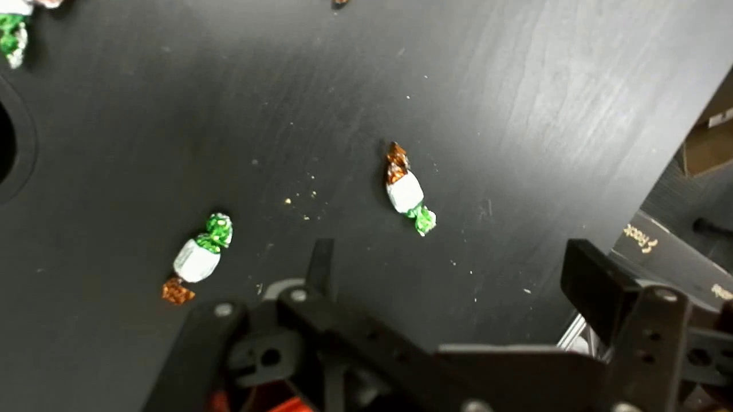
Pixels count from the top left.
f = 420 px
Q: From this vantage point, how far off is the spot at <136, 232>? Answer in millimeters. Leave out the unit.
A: 240
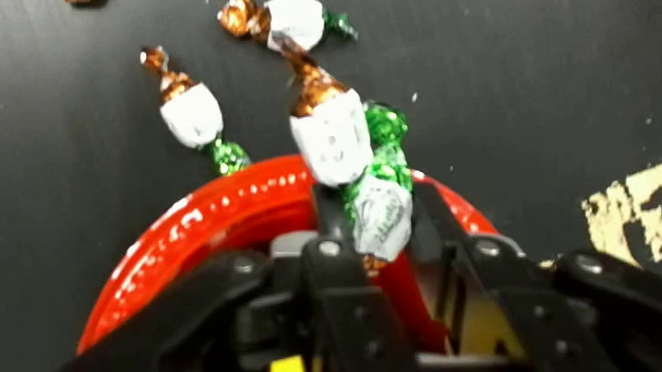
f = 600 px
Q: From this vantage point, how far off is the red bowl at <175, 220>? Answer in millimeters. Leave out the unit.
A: 196
